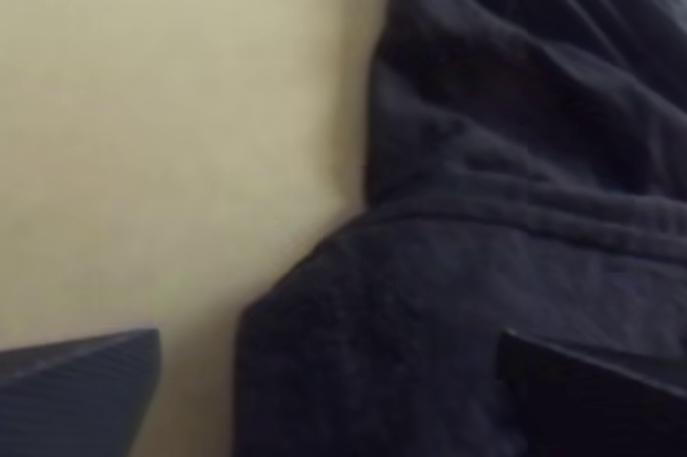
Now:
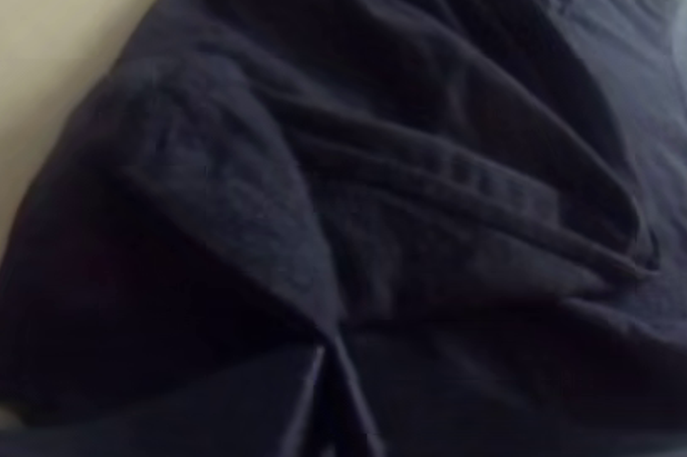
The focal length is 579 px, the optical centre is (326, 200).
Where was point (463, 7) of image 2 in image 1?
[621, 41]
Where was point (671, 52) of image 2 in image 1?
out of view
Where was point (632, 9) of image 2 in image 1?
out of view
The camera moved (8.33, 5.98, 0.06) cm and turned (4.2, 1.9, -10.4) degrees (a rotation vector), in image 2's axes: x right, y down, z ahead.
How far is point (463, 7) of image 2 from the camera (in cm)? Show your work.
In image 1: (621, 41)
Lens distortion: too large to triangulate
Depth: about 26.4 cm
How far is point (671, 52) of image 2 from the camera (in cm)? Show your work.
In image 1: out of view, so can't triangulate
Depth: about 34.6 cm
